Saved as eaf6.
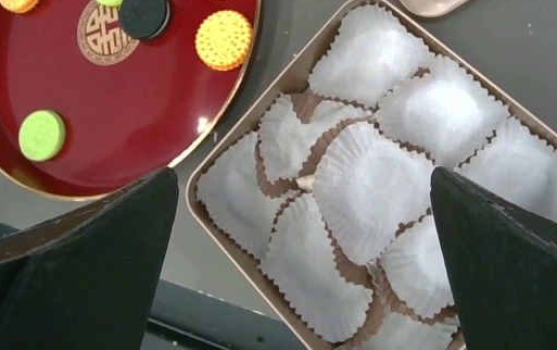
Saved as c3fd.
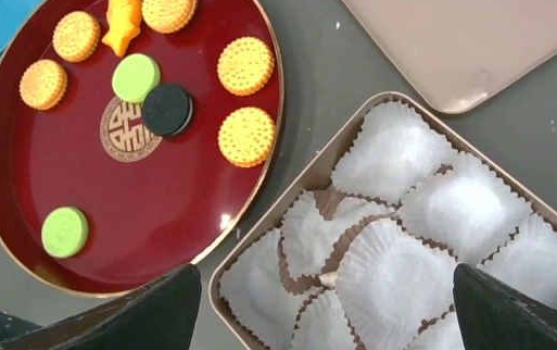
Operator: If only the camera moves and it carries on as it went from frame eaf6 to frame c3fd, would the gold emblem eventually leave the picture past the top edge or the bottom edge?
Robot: the bottom edge
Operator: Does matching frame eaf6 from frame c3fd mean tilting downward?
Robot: yes
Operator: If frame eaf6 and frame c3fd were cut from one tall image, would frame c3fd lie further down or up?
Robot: up
